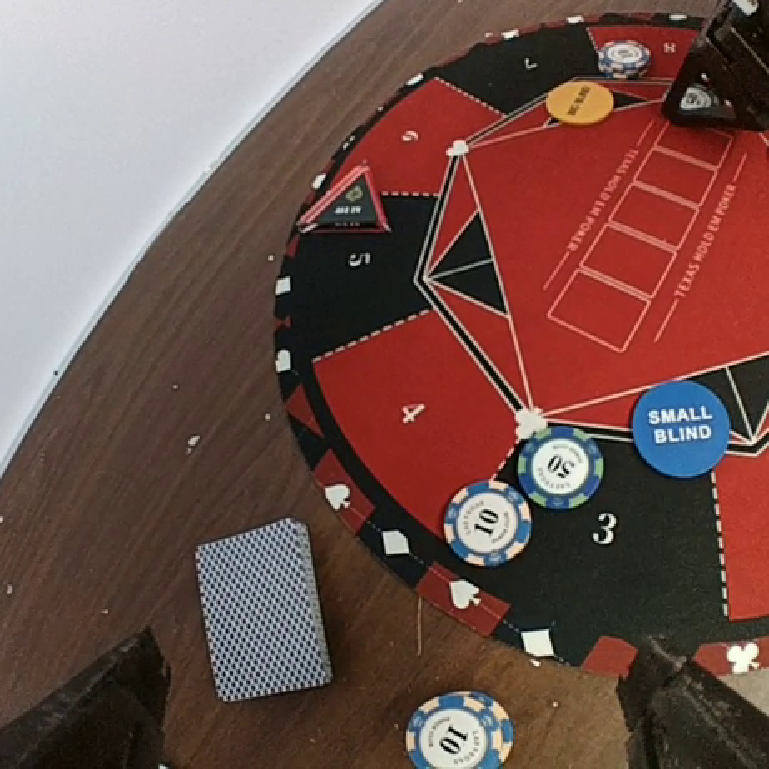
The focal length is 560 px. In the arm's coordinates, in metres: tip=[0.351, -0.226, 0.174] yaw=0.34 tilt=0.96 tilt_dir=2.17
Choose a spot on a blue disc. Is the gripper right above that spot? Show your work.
Blue disc: pixel (681, 426)
Going straight down, the gripper lands at: (515, 664)
Error right in the picture ≈ 0.088 m
Error up in the picture ≈ 0.099 m
Picture right, in the arm's axes = (cos(yaw), sin(yaw)) = (cos(0.34), sin(0.34)) = (0.943, 0.333)
Picture up, in the arm's axes = (-sin(yaw), cos(yaw)) = (-0.333, 0.943)
Move = error right · picture right + error up · picture up = 0.088 · (0.943, 0.333) + 0.099 · (-0.333, 0.943) = (0.050, 0.123) m
Goal = tip + move = (0.351, -0.226) + (0.050, 0.123) = (0.401, -0.103) m
Distance to move = √(0.050² + 0.123²) = 0.133 m
Lined up (within 0.02 m)? 0.133 ≥ 0.02, so no
